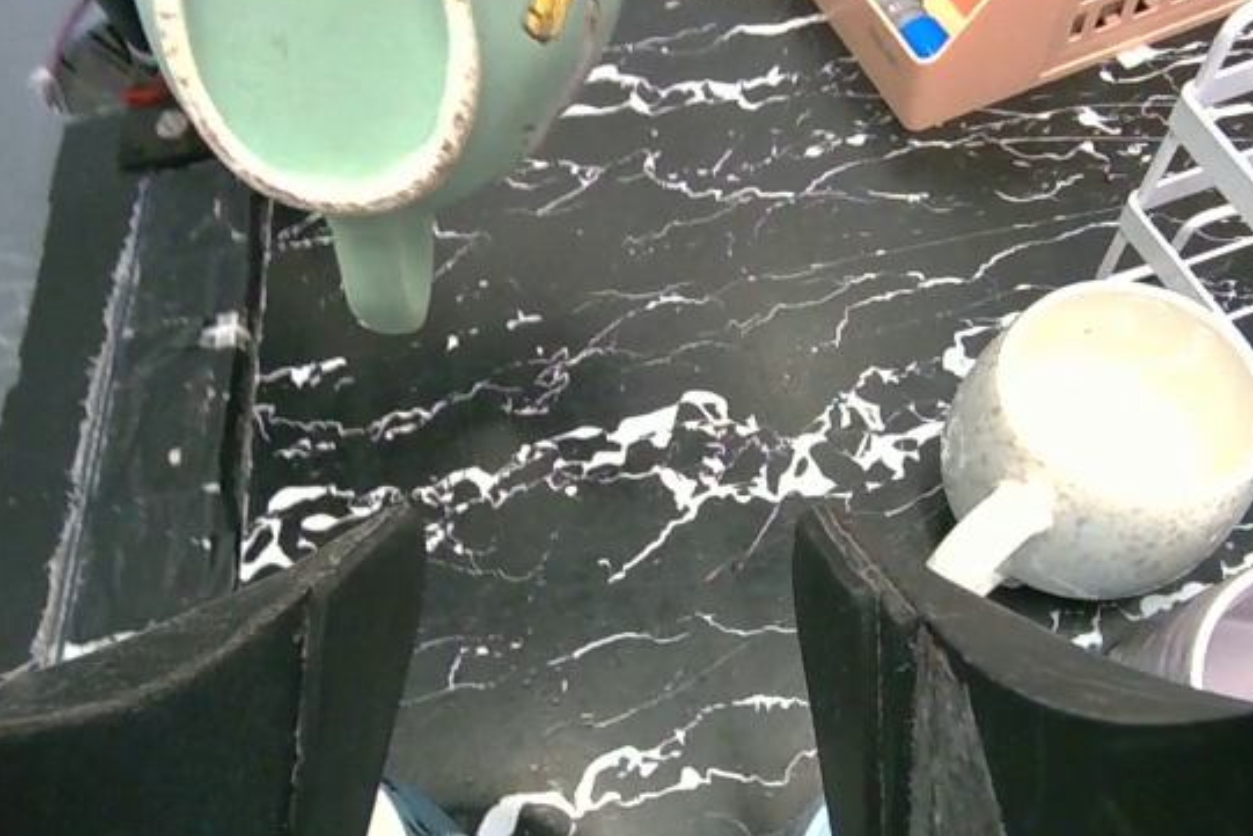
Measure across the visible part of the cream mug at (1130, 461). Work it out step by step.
True size ≈ 9.1 cm
Edge pixels: (1009, 328), (1213, 553)
Size in the image = sqrt((1213 - 1009)^2 + (553 - 328)^2) = 304 px
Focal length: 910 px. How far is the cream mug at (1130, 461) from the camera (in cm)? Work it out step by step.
Distance from the camera = focal length * true size / size in the image = 910 * 9.1 / 304 = 27.2 cm
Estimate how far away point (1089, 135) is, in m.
0.43
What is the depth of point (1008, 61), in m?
0.42
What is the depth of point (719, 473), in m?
0.37
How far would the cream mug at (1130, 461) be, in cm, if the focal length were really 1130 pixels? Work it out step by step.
Distance from the camera = focal length * true size / size in the image = 1130 * 9.1 / 304 = 33.8 cm
